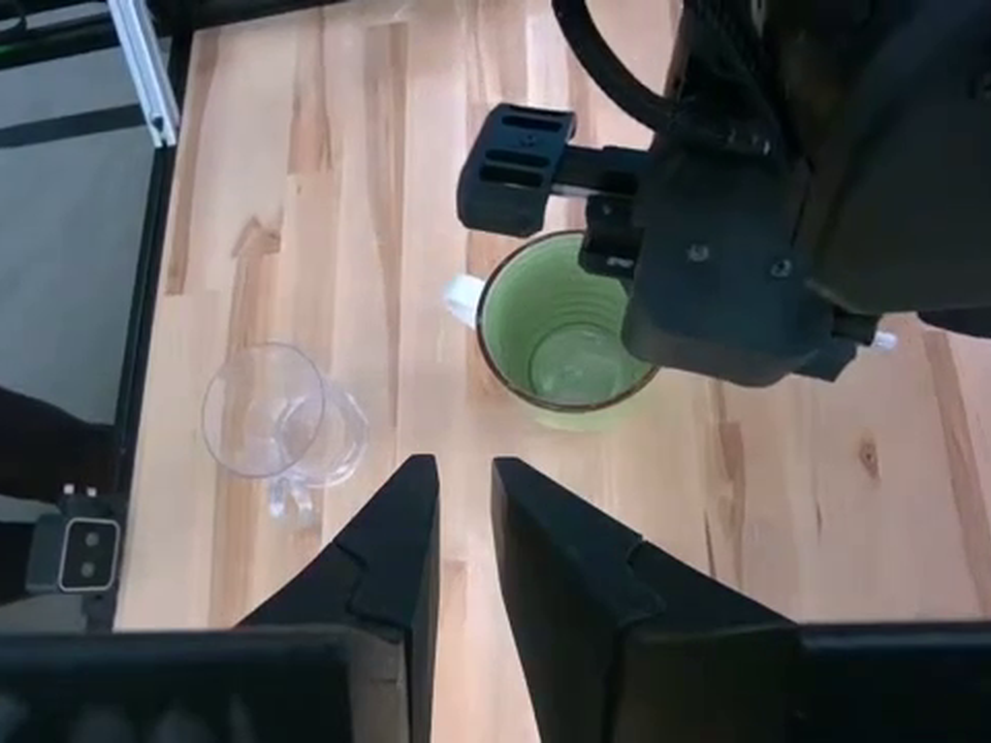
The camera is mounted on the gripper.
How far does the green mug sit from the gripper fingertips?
About 25.5 cm.

